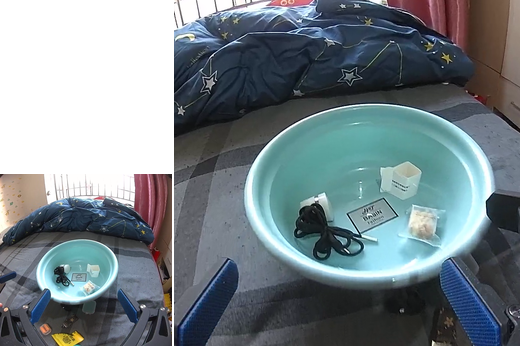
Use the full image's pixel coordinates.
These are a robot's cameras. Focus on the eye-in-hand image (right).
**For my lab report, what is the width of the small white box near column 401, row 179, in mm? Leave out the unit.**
55

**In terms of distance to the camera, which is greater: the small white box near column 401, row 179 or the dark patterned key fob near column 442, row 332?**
small white box

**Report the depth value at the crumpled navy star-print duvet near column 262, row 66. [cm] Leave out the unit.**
51.6

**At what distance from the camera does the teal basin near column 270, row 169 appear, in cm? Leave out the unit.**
28.9

